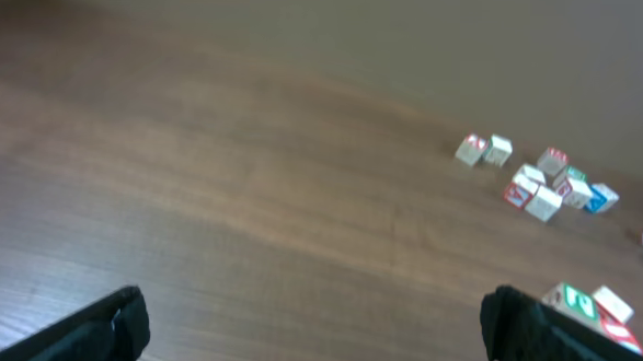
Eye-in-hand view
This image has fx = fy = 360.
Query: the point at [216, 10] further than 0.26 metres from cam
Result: yep
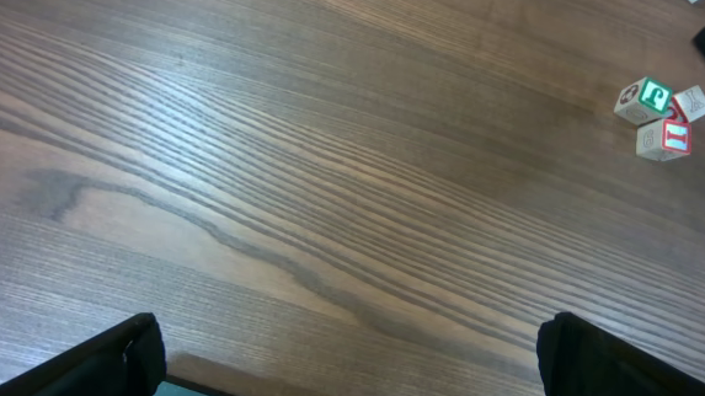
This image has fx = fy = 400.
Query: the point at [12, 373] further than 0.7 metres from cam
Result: nope
